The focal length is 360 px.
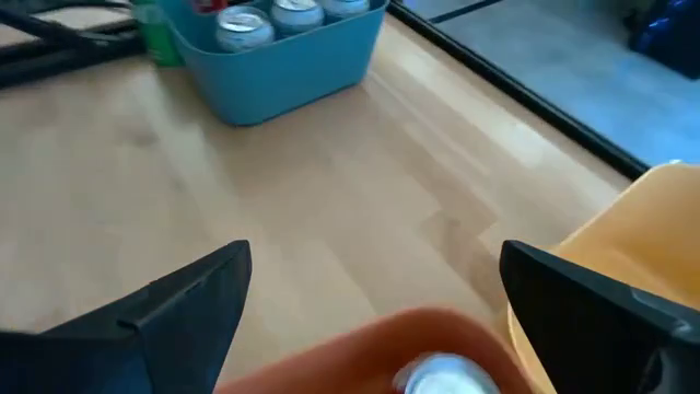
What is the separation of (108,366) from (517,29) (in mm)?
3160

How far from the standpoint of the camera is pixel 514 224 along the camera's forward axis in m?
0.409

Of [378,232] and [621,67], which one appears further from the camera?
[621,67]

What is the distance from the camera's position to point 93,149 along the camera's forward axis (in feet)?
1.415

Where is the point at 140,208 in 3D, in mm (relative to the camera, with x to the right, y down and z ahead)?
(-231, 12, 387)

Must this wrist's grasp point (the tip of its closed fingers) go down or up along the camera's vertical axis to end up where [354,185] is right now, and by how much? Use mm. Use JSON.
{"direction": "up", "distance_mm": 33}

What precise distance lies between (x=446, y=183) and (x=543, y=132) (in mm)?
188

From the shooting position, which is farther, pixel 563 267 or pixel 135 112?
pixel 135 112

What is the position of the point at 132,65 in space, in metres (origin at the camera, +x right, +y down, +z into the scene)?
(-0.332, -0.203, 0.536)

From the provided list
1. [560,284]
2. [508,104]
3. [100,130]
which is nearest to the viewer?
[560,284]

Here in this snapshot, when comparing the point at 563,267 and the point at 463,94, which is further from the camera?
the point at 463,94

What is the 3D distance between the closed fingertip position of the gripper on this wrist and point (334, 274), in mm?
257

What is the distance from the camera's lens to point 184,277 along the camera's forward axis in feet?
0.251

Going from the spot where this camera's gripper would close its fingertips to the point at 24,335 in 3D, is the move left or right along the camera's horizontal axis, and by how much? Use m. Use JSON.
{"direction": "left", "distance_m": 0.047}

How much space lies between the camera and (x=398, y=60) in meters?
0.589

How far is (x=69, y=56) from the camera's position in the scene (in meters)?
0.506

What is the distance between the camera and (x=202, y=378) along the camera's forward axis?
7.8 cm

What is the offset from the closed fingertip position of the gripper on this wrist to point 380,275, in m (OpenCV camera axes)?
(0.020, 0.060, 0.251)

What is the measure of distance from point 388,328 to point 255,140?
0.319m

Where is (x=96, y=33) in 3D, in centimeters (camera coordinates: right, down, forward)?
(-37.6, -24.4, 52.1)

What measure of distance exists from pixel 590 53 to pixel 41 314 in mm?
3115

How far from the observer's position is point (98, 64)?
0.531 metres

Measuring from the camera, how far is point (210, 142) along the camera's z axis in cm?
45.2

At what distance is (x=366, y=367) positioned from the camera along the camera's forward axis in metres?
0.246

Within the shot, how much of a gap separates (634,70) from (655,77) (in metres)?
0.128

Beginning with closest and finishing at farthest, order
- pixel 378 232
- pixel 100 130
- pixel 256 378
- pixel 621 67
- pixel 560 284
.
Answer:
pixel 560 284 < pixel 256 378 < pixel 378 232 < pixel 100 130 < pixel 621 67

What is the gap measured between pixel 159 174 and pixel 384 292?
0.965 feet
